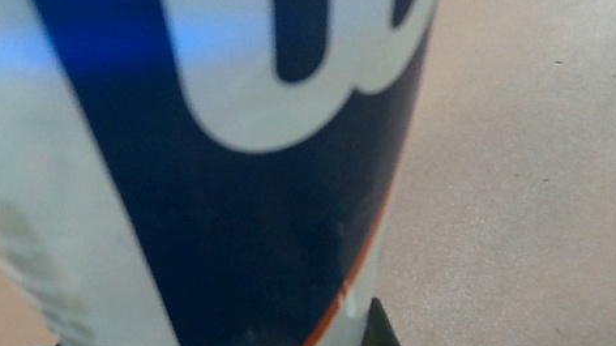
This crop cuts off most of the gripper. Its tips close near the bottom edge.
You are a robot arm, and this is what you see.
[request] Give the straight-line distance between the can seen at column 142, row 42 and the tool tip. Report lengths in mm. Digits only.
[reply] 138
